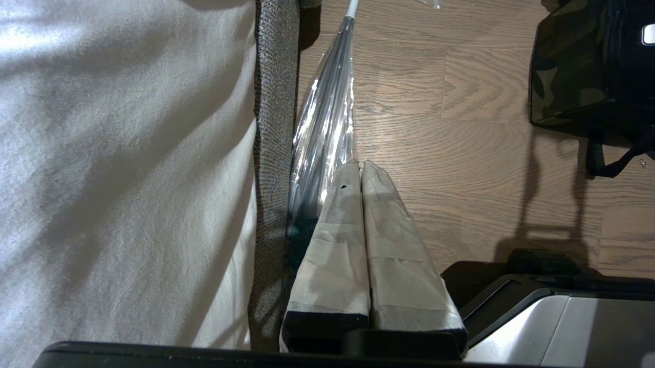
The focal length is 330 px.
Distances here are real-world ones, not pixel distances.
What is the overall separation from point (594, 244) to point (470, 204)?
9.67 inches

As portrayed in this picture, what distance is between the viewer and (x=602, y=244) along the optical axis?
60.4 centimetres

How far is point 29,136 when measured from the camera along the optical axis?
0.279 feet

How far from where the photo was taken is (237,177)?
22.2 centimetres

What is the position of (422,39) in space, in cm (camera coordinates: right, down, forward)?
(17.4, -26.8, 58.8)

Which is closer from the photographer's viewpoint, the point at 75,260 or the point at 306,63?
the point at 75,260

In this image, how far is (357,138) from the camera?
23.75 inches

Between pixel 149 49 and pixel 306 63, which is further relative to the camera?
pixel 306 63

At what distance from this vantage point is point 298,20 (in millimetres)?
437

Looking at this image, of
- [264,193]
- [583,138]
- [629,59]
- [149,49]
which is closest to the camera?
[149,49]

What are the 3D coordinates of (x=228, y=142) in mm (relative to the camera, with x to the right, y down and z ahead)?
(-62, -30, 210)

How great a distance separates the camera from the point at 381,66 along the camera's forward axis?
0.594 meters

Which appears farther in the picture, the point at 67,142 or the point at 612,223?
the point at 612,223

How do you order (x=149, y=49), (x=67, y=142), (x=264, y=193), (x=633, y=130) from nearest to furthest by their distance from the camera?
(x=67, y=142)
(x=149, y=49)
(x=264, y=193)
(x=633, y=130)

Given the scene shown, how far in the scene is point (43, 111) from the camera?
88 millimetres

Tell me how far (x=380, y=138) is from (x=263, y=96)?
0.346 metres

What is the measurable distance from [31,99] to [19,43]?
0.045 ft

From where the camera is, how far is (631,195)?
0.597 m

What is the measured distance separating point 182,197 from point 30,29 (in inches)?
3.43

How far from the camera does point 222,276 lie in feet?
0.704

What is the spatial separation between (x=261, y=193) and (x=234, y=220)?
0.267 ft

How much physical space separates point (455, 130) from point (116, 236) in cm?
58.3

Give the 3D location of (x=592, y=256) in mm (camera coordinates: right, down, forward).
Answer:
(497, 127, 605)
